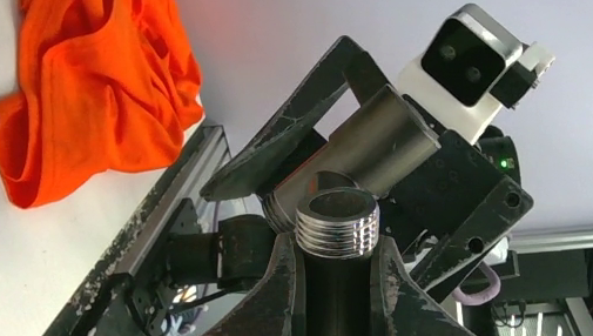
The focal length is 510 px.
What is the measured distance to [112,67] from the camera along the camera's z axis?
19.33 inches

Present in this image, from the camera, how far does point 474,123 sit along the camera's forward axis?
285 mm

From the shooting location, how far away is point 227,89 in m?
0.85

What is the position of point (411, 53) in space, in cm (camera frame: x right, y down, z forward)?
(17.9, -17.8, 77.6)

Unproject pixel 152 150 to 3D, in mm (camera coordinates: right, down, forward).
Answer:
(-153, -18, 564)

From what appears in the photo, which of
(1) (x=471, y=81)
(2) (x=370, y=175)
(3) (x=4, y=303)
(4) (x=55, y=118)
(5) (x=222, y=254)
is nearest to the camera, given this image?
(2) (x=370, y=175)

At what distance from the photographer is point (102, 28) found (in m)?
0.47

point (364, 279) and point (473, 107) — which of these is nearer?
point (364, 279)

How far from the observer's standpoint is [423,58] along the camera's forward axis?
0.923 ft

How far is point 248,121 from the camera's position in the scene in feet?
2.88

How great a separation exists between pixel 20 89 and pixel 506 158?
38.4cm

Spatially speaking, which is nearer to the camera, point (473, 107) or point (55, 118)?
point (473, 107)

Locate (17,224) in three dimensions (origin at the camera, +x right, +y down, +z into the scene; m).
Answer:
(-0.216, 0.045, 0.417)

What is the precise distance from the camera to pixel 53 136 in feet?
1.42

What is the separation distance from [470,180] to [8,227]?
345 millimetres

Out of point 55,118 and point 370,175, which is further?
point 55,118

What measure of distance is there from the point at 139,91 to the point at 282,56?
1.067 feet

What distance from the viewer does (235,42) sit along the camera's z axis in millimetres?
808

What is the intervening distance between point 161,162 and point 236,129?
1.039 ft

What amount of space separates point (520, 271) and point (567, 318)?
12.941 ft

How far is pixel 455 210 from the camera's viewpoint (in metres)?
0.27

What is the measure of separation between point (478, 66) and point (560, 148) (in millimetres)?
656

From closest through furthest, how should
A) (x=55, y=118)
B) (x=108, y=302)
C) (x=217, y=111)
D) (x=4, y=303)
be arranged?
1. (x=4, y=303)
2. (x=55, y=118)
3. (x=108, y=302)
4. (x=217, y=111)
